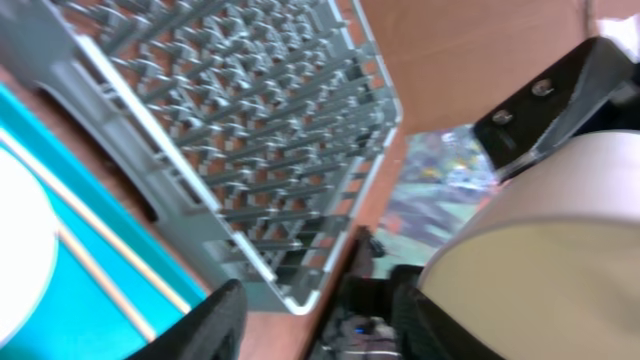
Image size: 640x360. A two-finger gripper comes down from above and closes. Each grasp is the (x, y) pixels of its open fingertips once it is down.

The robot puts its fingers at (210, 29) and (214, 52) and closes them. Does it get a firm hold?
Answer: Yes

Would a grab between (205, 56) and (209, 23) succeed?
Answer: Yes

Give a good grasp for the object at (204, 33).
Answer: [[207, 26], [207, 52]]

